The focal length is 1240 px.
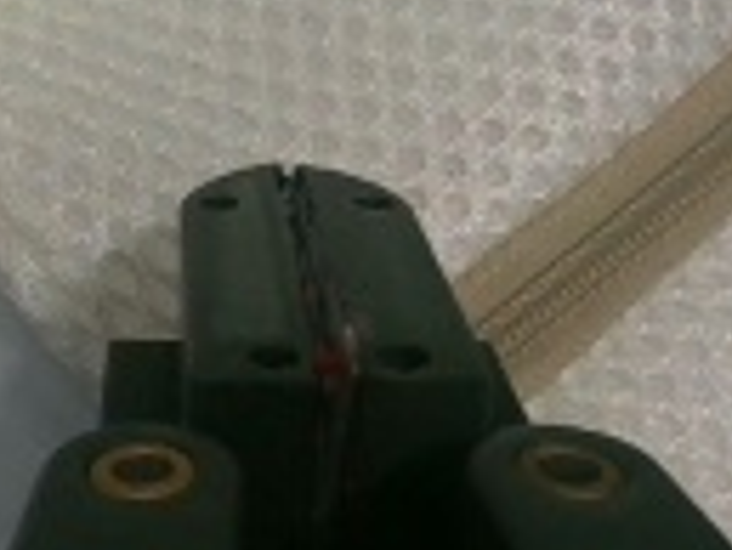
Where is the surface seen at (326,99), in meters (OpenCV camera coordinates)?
(-0.005, -0.018, 0.129)

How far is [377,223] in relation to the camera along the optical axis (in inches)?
3.73

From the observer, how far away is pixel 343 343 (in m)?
0.079

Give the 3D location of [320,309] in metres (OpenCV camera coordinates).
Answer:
(-0.003, 0.002, 0.084)

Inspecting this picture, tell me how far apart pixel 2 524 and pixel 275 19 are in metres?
0.060

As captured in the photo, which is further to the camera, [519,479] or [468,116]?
[468,116]

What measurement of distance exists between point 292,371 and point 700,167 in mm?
64

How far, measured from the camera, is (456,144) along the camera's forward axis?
0.121 metres

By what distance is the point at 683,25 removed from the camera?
0.140m

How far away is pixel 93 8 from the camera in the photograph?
0.419ft

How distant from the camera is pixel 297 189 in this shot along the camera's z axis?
0.100 meters

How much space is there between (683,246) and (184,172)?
1.79 inches

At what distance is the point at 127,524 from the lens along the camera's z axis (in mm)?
65

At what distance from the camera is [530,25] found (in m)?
0.137

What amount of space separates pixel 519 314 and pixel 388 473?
0.033 meters

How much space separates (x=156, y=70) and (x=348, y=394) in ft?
0.202

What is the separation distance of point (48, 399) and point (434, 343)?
4.6 centimetres

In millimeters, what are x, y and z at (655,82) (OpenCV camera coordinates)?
(29, -20, 133)

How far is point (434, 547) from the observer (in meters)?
0.078
